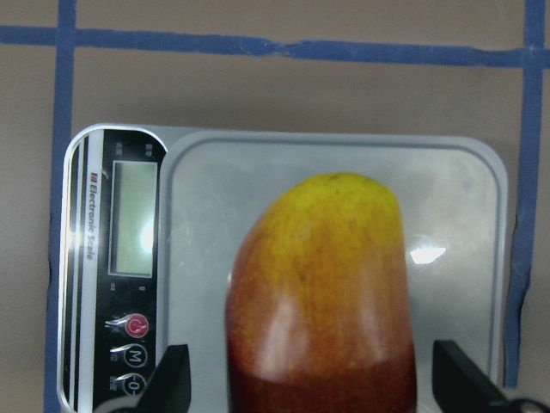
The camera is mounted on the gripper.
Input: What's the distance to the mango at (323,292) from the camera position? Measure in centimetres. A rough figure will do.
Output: 12 centimetres
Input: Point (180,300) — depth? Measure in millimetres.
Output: 174 millimetres
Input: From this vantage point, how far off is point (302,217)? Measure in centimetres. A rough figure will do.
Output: 13 centimetres
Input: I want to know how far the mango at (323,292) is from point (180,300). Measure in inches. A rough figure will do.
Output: 3 inches
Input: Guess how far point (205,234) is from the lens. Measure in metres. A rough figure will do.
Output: 0.17 metres
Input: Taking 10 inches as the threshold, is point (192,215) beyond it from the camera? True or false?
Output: false
